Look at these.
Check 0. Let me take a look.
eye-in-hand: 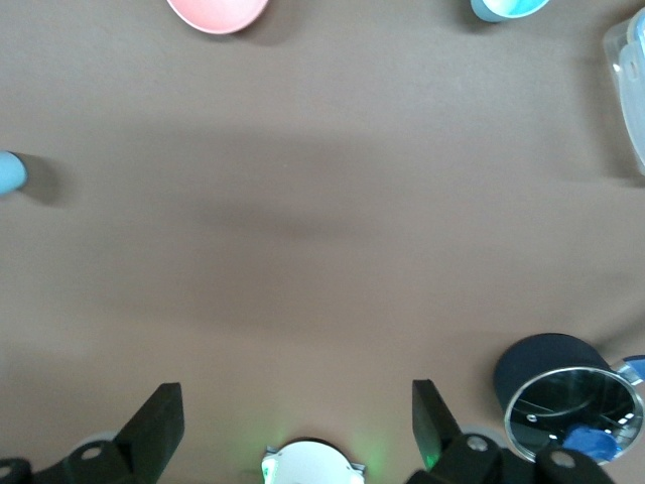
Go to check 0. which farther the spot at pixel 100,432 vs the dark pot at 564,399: The spot at pixel 100,432.
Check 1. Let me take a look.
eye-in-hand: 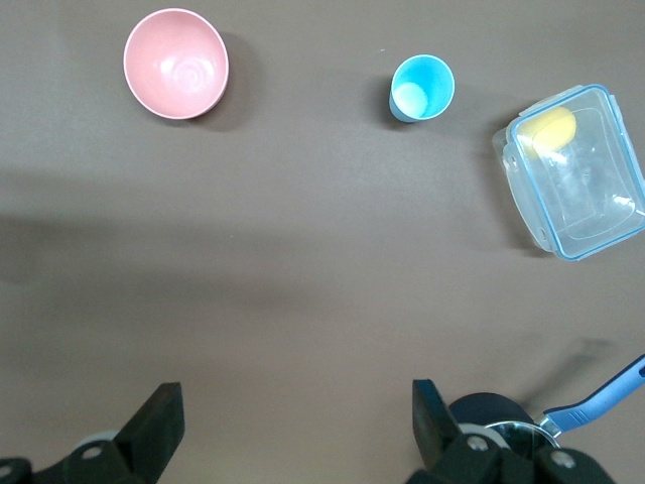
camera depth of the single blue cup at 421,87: 539 mm.
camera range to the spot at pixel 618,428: 609 mm.
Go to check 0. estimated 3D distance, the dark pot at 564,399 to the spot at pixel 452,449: 599 mm.
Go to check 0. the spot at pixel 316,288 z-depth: 593 mm.
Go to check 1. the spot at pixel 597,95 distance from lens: 490 mm.
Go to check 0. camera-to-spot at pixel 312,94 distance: 499 mm.
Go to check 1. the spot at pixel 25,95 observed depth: 549 mm.
